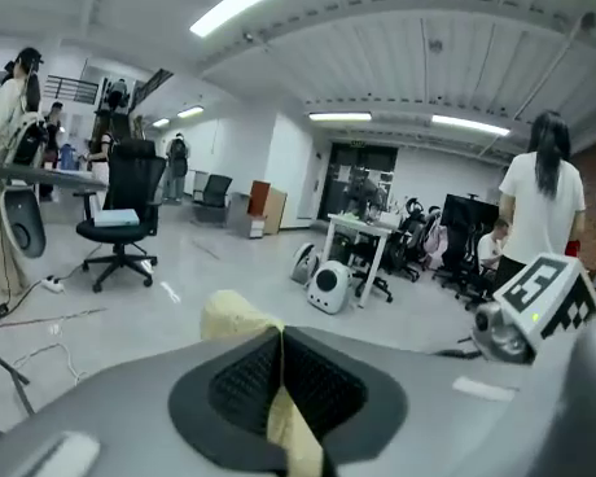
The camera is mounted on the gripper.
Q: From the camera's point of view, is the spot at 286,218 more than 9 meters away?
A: Nope
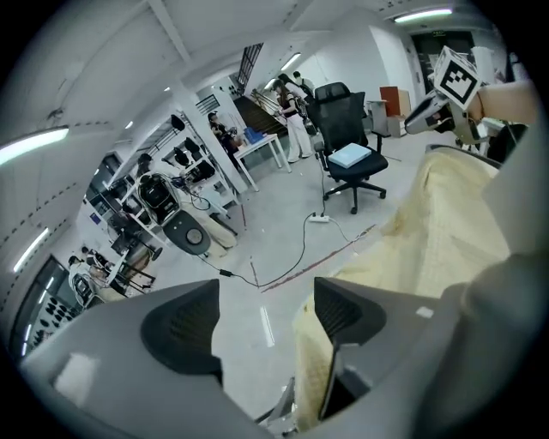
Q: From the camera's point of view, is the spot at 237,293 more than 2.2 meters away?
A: Nope
